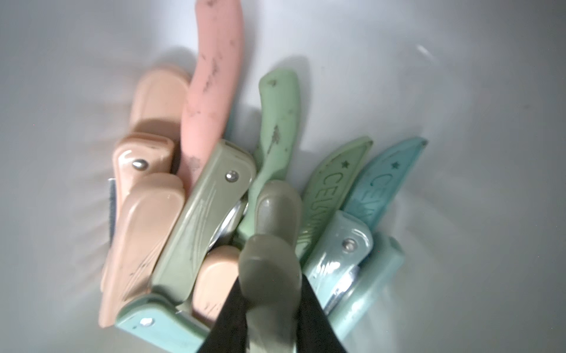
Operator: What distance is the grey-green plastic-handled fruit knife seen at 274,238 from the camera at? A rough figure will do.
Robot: 81mm
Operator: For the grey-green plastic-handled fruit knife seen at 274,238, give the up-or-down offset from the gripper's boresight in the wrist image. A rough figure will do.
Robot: up by 30mm
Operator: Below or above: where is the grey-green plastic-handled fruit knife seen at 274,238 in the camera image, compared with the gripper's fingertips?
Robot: above
